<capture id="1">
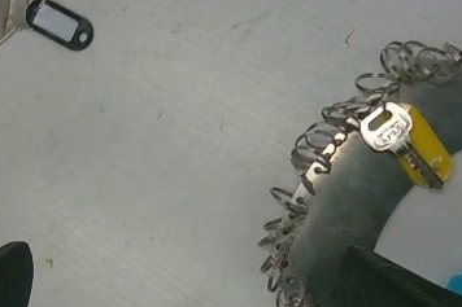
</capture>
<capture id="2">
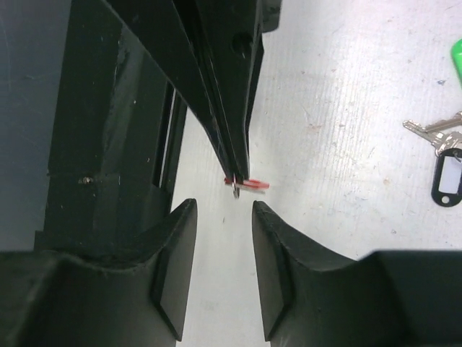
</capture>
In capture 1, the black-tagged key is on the left.
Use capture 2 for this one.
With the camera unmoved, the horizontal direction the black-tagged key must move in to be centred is left.
